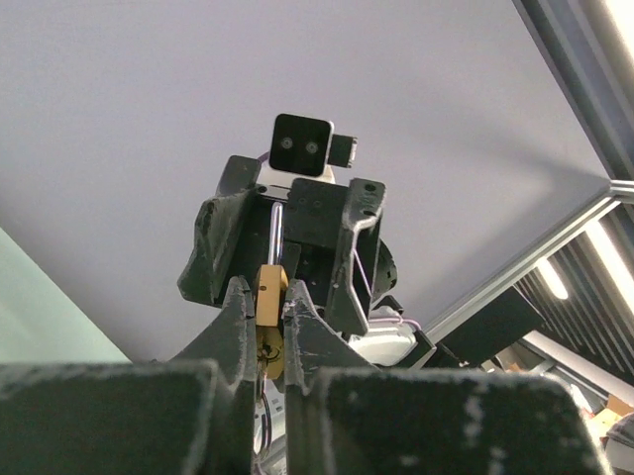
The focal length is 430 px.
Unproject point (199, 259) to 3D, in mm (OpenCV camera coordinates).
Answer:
(-52, 10, 183)

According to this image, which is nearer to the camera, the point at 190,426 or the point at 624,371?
the point at 190,426

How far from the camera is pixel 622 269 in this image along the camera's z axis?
304.5 centimetres

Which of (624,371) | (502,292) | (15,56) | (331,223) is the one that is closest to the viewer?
(331,223)

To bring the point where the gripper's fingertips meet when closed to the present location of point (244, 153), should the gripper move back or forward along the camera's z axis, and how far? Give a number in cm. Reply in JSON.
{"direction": "forward", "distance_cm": 58.8}

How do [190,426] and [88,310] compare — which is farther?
[88,310]

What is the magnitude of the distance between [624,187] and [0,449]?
3.391 ft

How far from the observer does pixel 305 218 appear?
0.876 feet

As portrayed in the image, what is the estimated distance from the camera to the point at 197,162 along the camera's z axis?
2.375ft

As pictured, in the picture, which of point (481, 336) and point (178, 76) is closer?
point (178, 76)

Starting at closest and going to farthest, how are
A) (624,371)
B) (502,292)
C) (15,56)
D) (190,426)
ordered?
(190,426), (15,56), (502,292), (624,371)

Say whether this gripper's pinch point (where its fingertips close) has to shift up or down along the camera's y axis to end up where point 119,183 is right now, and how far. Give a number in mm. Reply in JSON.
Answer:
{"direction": "up", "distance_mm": 112}

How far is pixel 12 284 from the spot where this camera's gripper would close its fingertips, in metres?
0.59

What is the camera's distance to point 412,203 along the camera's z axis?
816 millimetres

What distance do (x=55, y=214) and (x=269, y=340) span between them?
2.376 feet

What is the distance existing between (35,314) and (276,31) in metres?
0.58

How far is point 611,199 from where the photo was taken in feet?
2.87

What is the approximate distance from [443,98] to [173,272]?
57.7 cm

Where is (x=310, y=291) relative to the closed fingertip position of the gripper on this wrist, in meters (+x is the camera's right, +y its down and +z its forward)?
(0.010, 0.014, 0.114)

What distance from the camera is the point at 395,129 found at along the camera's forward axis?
0.78 metres

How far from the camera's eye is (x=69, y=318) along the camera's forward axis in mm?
638

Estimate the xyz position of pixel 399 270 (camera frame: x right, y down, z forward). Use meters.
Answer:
(0.157, 0.064, 0.841)

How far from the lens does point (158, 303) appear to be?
0.76 meters

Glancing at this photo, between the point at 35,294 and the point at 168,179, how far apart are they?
27.6 cm

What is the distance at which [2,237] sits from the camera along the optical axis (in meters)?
0.62

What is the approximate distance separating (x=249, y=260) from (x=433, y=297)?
0.69 metres

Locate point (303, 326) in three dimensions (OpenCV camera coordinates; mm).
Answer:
(-3, 21, 101)
